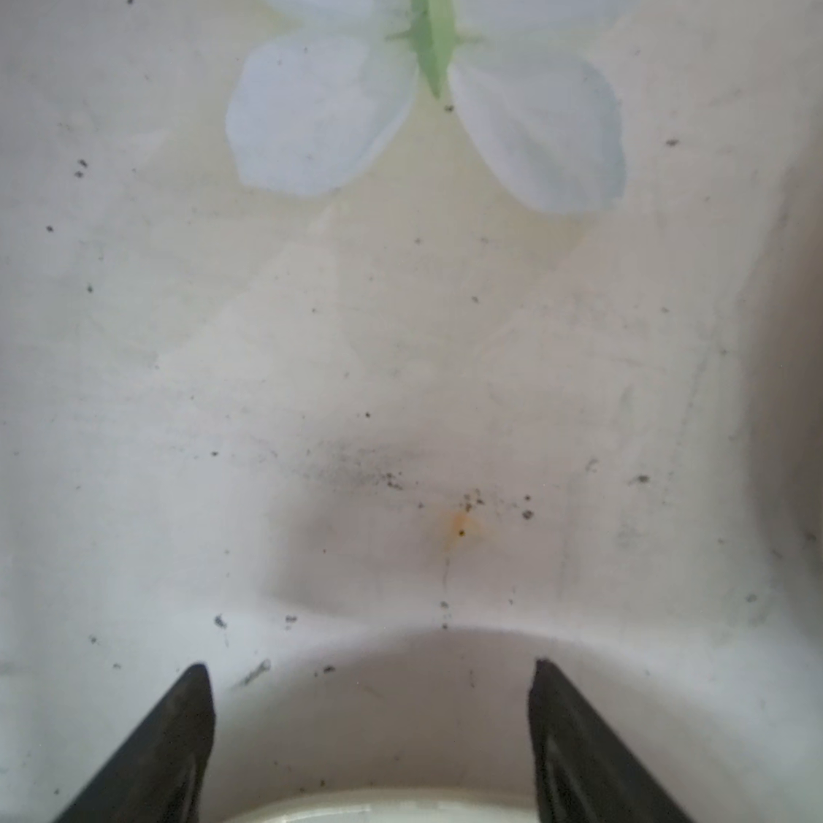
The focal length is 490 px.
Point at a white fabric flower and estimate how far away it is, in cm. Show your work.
Position in the image: (396, 14)
Endpoints: (241, 78), (605, 80)
Span in pixels = √((605 − 241)² + (80 − 78)²) = 364 px
Actual span ≈ 7.9 cm
Distance = focal length × actual span ÷ span in pixels = 490 × 7.9 ÷ 364 = 10.6 cm
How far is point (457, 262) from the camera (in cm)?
10.9
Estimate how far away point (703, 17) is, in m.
0.11
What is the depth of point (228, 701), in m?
0.12
